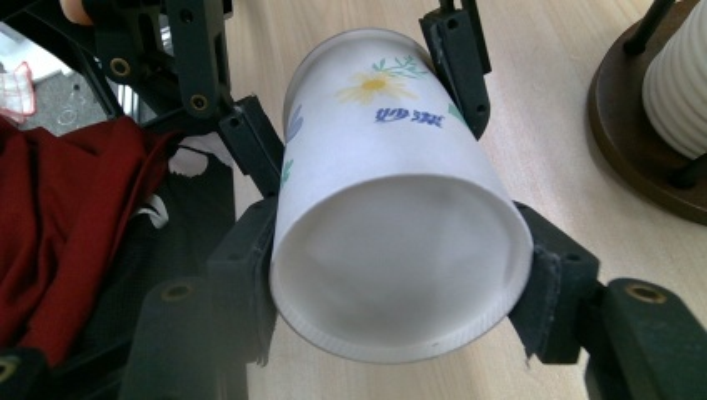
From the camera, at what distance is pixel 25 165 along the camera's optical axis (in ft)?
0.853

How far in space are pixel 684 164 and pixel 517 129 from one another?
0.064 metres

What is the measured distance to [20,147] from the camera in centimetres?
26.8

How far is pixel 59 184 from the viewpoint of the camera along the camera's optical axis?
262mm

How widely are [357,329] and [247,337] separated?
2.1 centimetres

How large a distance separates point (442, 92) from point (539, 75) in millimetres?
130

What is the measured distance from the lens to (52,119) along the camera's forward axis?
1.357 m

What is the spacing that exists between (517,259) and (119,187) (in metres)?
0.282

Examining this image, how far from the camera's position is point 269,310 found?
6.8 cm

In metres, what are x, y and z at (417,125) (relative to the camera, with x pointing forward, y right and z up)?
(0.063, 0.011, 0.013)

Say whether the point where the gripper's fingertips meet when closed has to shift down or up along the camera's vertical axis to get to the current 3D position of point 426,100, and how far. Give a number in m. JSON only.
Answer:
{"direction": "up", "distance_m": 0.026}

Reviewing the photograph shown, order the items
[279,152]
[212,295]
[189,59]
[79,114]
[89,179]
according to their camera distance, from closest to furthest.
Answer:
1. [212,295]
2. [189,59]
3. [279,152]
4. [89,179]
5. [79,114]

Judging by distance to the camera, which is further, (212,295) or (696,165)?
(696,165)

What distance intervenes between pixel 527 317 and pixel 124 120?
1.166 feet

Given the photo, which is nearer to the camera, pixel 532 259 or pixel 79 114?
pixel 532 259

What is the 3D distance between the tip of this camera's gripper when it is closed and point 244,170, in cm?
4.7

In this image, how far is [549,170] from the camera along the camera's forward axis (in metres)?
0.166

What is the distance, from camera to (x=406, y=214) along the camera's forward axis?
5.8 cm

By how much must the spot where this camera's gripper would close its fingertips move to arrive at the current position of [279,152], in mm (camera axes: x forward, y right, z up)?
(11, -34, 23)

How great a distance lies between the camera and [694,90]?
12.5 cm

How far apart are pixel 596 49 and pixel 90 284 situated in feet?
1.065

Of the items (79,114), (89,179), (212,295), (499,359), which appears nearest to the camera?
(212,295)

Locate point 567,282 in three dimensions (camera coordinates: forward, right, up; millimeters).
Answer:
(64, 38, -15)

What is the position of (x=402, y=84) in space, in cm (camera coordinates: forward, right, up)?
(7.7, 1.1, 2.5)

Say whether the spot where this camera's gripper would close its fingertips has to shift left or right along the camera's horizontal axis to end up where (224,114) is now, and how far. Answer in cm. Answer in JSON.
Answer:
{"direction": "left", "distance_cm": 4.9}

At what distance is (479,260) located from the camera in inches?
2.56

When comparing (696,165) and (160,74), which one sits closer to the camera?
(160,74)
